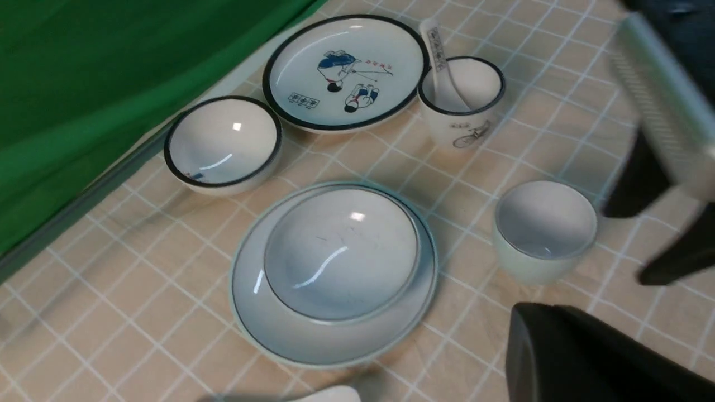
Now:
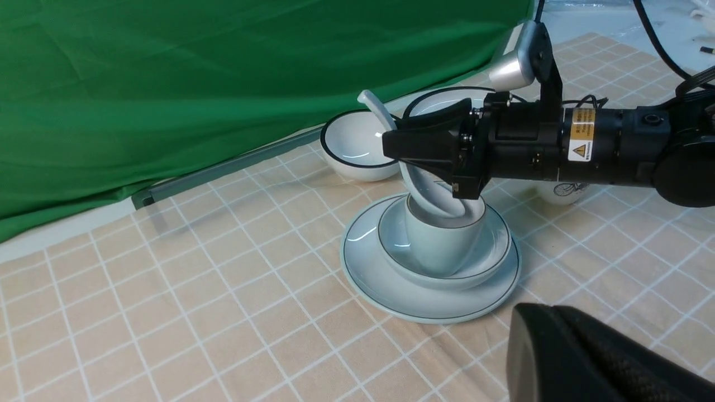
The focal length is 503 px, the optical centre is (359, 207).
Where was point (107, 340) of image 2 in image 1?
out of view
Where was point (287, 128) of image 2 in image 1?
[126, 141]
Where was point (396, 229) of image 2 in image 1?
[289, 258]
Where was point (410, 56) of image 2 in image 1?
[248, 4]
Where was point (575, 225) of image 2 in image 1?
[482, 175]
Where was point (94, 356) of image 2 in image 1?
out of view
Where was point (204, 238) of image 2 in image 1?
[62, 328]
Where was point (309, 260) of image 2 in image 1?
[198, 317]
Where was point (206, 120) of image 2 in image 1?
[12, 173]
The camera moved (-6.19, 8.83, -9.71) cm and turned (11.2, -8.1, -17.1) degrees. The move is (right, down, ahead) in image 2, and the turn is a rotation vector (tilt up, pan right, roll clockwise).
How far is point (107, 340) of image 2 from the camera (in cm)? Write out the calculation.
In image 1: out of view, so can't triangulate
Estimated depth: about 46.4 cm
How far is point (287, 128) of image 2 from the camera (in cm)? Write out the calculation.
In image 1: (126, 141)
Lens distortion: small
With the camera's turn undone = (126, 141) rotated by (-11.2, 8.1, 17.1) degrees = (223, 188)
Parallax in x = 223 - 287 = -64 px
Pixels from centre = 223 - 359 = -136 px
Depth = (focal length * move right - pixels from centre * move ahead) / parallax = (503 * (-6.19) - (-136) * (-9.71)) / (-64) = (-3113.57 - 1320.56) / (-64) = -4434.13 / (-64) = 69.3 cm
